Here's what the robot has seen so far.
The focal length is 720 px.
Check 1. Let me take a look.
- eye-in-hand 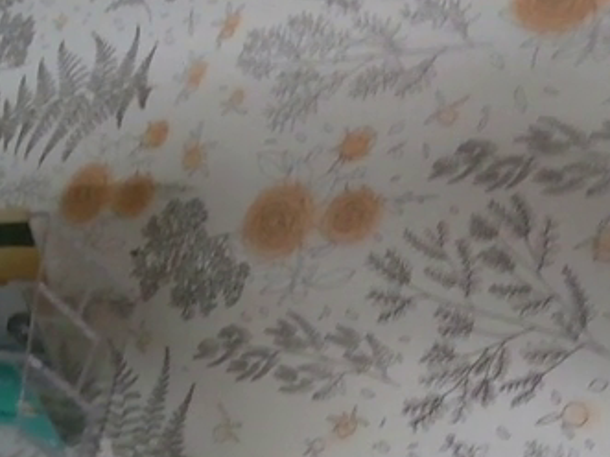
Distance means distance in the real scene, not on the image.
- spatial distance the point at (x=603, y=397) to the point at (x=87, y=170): 33.2 centimeters
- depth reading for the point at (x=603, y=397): 24.8 centimeters
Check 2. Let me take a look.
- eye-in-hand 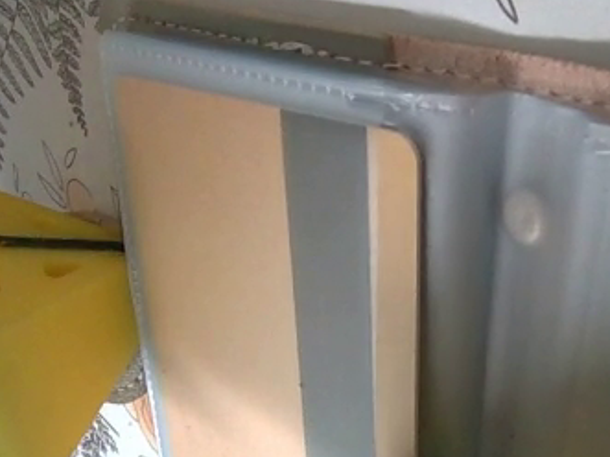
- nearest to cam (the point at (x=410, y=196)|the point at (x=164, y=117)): the point at (x=410, y=196)
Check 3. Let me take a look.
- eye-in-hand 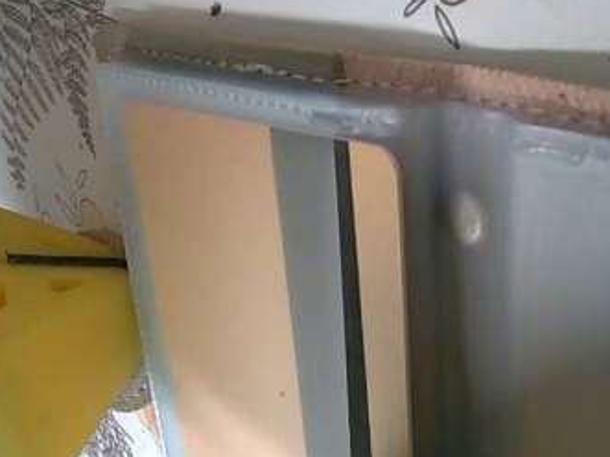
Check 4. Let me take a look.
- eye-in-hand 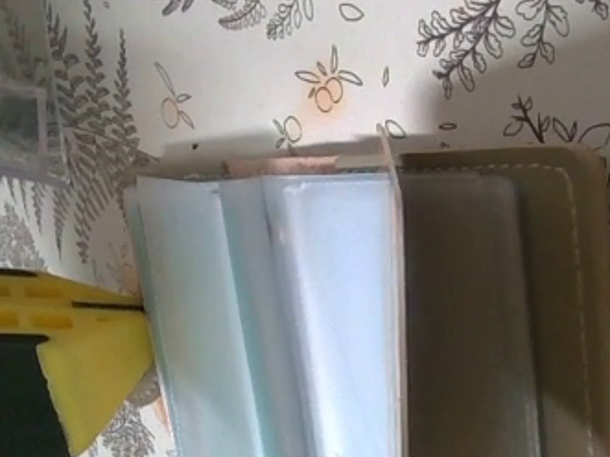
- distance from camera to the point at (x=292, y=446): 17.0 centimeters
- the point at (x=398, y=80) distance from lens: 13.0 centimeters
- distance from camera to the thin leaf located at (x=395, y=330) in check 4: 13.0 centimeters
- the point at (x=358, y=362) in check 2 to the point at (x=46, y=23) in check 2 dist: 9.0 centimeters
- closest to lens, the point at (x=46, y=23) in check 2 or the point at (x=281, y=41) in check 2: the point at (x=281, y=41) in check 2
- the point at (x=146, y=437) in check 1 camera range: 35.3 centimeters
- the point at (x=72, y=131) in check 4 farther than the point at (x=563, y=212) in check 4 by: 14.5 centimeters
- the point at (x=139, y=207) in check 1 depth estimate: 42.0 centimeters
